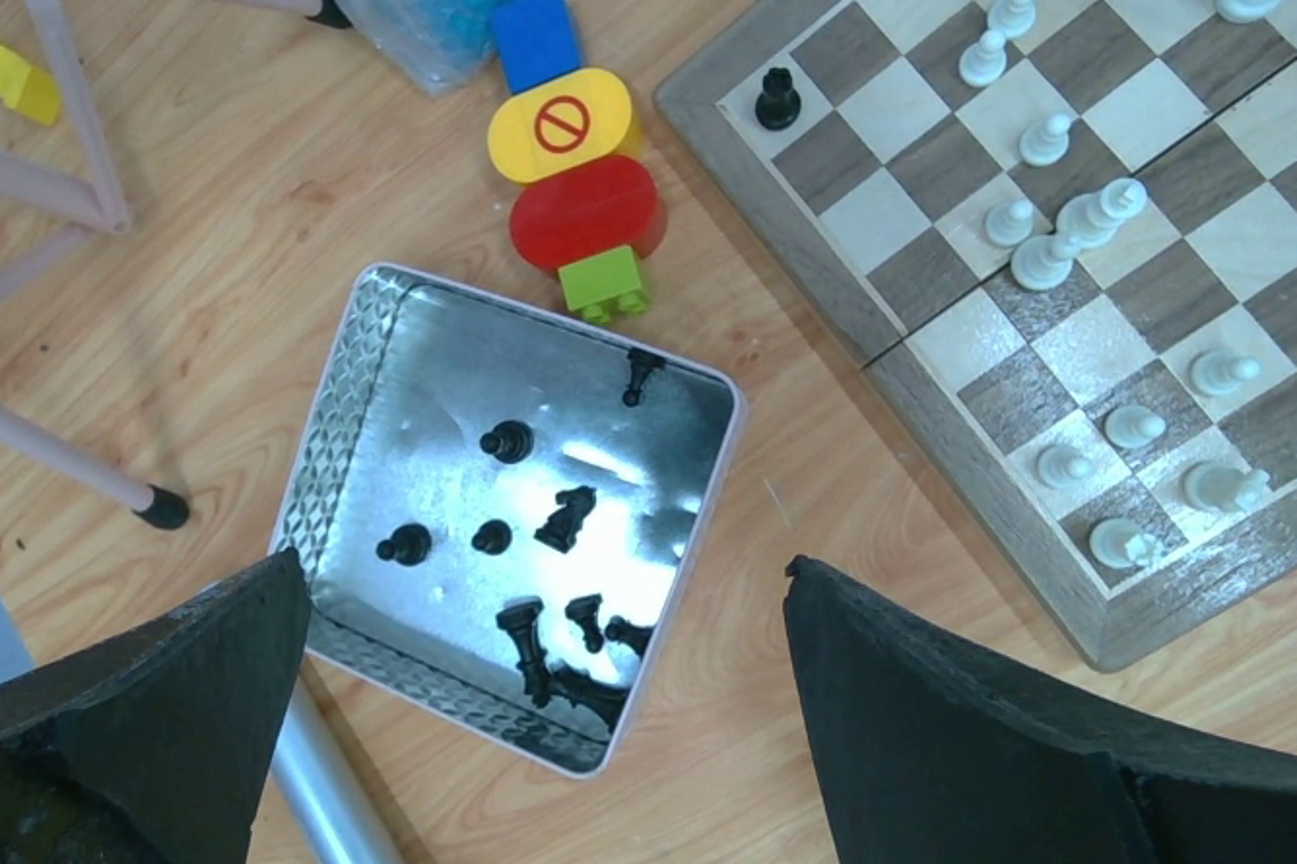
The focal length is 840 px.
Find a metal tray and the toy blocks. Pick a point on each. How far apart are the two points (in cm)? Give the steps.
Metal tray: at (443, 379), depth ≈ 39.6 cm
Toy blocks: at (579, 175), depth ≈ 34.8 cm
Gap across the image ≈ 10.1 cm
Depth gap = 39.6 − 34.8 = 4.8 cm
Straight-line distance = √(gap across the image² + depth gap²) = √(10.1² + 4.8²) = 11.2 cm
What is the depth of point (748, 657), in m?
0.363
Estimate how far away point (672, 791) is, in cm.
37.3
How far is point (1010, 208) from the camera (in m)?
0.306
